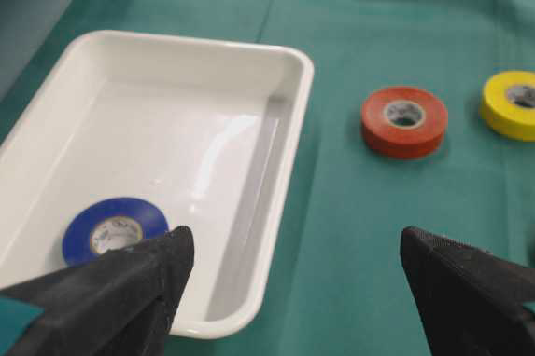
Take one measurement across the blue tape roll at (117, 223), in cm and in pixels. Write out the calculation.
Real span ≈ 7.1 cm
Edge pixels: (62, 243), (157, 208)
Span in the image = √((157 - 62)² + (243 - 208)²) = 101 px
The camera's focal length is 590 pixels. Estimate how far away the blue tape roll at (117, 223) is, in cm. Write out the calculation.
Depth = focal length × real span / span in the image = 590 × 7.1 / 101 = 41.5 cm
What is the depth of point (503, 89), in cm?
53.2
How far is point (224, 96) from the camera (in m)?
0.555
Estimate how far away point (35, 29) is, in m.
0.594
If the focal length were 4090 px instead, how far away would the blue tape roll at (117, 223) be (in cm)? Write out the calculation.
Depth = focal length × real span / span in the image = 4090 × 7.1 / 101 = 287.5 cm
